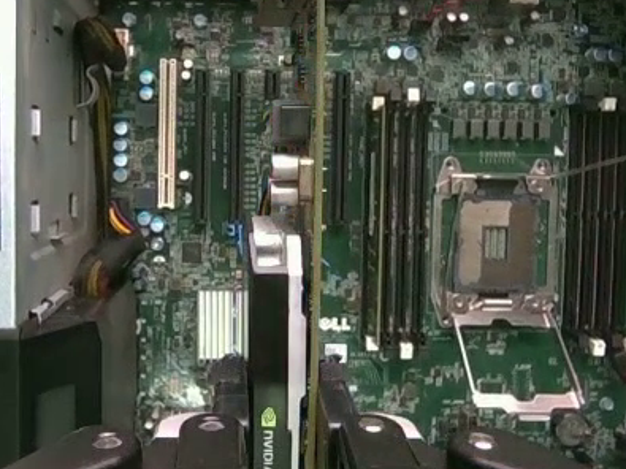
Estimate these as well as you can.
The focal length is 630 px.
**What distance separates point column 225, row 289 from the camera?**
Roughly 37.4 cm.

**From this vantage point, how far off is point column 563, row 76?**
Depth: 38.8 cm.

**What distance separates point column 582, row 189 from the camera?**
Roughly 39.6 cm from the viewpoint.

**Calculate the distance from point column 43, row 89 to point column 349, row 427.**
About 20.3 cm apart.

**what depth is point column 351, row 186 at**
About 37.7 cm.

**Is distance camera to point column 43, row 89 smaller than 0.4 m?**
Yep

